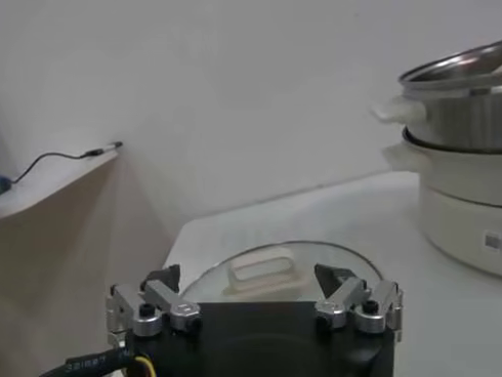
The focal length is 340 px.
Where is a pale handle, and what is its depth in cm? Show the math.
Location: (402, 110)
Edge pixels: (371, 110), (426, 110)
Apparent size = 426 - 371 = 55 px
Real size: about 6.4 cm
Depth = focal length * real size / apparent size = 340 * 6.4 / 55 = 39.6 cm
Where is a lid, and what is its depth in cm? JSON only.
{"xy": [266, 274], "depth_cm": 42.3}
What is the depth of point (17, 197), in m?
0.498
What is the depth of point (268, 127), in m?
0.721
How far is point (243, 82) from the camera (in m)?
0.696
